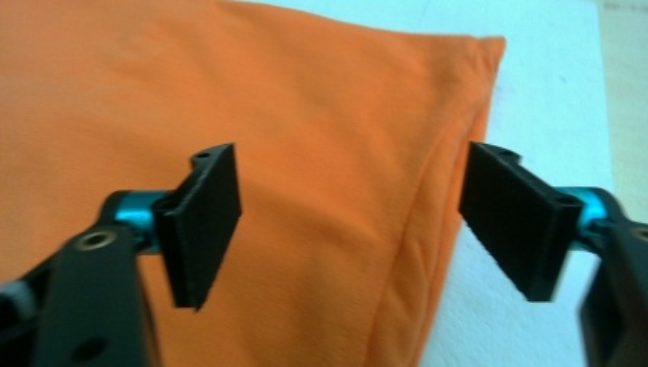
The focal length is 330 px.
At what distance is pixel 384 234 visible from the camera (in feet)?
0.475

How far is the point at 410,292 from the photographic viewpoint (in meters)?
0.127

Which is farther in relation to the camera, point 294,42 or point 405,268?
point 294,42

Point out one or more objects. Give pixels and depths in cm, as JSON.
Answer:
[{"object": "orange cloth", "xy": [306, 153], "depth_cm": 17.7}, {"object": "white mat", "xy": [550, 75], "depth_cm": 21.4}]

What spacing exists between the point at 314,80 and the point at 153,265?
0.133 m

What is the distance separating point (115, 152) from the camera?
0.558 feet

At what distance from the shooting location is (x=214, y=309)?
0.434ft

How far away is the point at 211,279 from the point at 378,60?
166 millimetres

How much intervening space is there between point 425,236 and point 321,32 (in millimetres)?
149

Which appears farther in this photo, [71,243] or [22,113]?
[22,113]

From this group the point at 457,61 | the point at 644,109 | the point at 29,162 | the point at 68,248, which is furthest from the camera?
the point at 644,109

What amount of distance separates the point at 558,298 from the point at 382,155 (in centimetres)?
9.9

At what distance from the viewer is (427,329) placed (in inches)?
5.05

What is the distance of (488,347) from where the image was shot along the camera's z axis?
127 mm

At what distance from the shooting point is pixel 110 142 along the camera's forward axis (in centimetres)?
17.2

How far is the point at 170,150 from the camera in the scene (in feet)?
0.542

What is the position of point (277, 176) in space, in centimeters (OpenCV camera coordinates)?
(-2.3, -0.3, 16.7)

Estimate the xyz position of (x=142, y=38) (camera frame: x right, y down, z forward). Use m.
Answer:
(-0.120, -0.096, 0.219)
